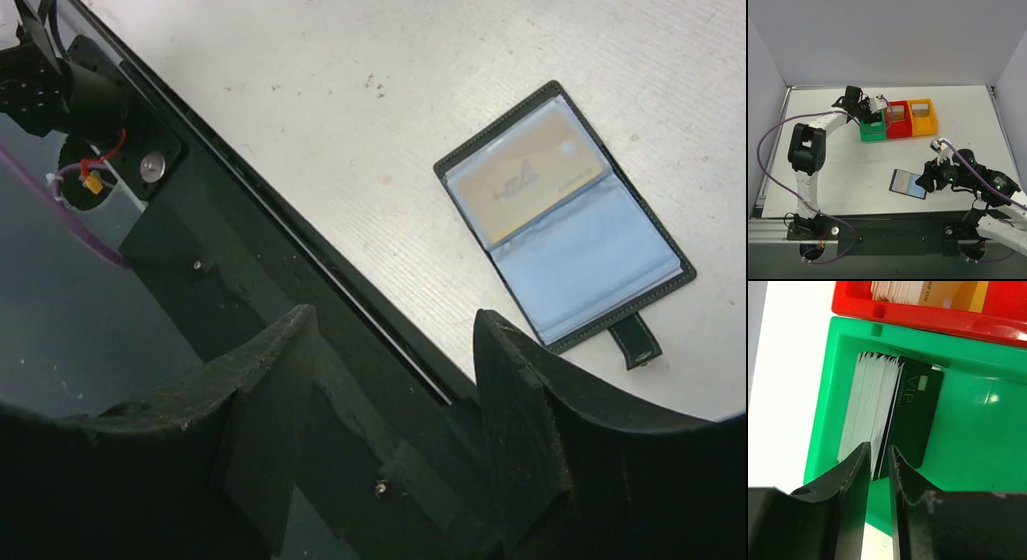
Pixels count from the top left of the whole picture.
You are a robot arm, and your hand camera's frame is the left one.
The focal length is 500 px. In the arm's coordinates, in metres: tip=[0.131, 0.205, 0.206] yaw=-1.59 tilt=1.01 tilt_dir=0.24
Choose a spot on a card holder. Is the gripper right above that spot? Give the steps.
Card holder: at (566, 225)
Going straight down, the gripper lands at: (510, 306)
Error right in the image ≈ 0.038 m
Error up in the image ≈ 0.053 m
Image right, in the arm's axes = (cos(yaw), sin(yaw)) = (cos(-1.59), sin(-1.59)) = (-0.019, -1.000)
Image up, in the arm's axes = (-sin(yaw), cos(yaw)) = (1.000, -0.019)
Move = error right · image right + error up · image up = 0.038 · (-0.019, -1.000) + 0.053 · (1.000, -0.019) = (0.052, -0.039) m
Goal = tip + move = (0.131, 0.205) + (0.052, -0.039) = (0.183, 0.166) m
Distance to move = √(0.052² + (-0.039)²) = 0.065 m
Lined up (within 0.02 m)? 0.065 ≥ 0.02, so no
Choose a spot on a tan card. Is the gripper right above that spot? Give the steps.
Tan card: at (527, 183)
Going straight down, the gripper lands at: (510, 306)
Error right in the image ≈ 0.013 m
Error up in the image ≈ 0.082 m
Image right, in the arm's axes = (cos(yaw), sin(yaw)) = (cos(-1.59), sin(-1.59)) = (-0.019, -1.000)
Image up, in the arm's axes = (-sin(yaw), cos(yaw)) = (1.000, -0.019)
Move = error right · image right + error up · image up = 0.013 · (-0.019, -1.000) + 0.082 · (1.000, -0.019) = (0.082, -0.015) m
Goal = tip + move = (0.131, 0.205) + (0.082, -0.015) = (0.213, 0.190) m
Distance to move = √(0.082² + (-0.015)²) = 0.083 m
Lined up (within 0.02 m)? 0.083 ≥ 0.02, so no
